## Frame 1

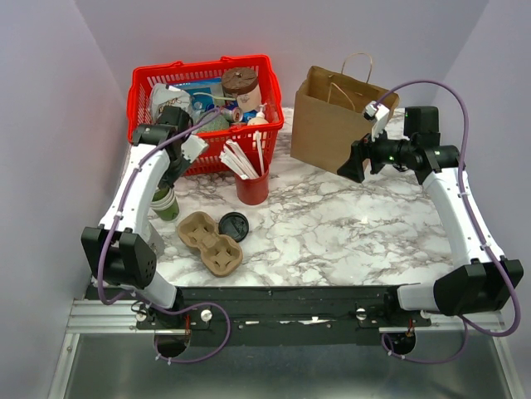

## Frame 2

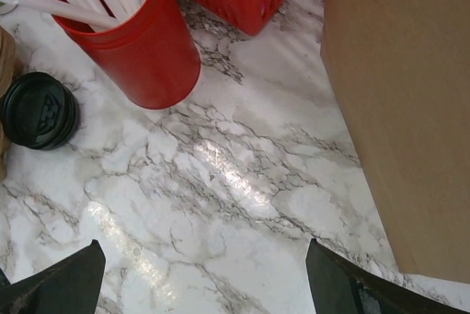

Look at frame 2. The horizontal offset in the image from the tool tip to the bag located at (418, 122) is 0.13 m right.
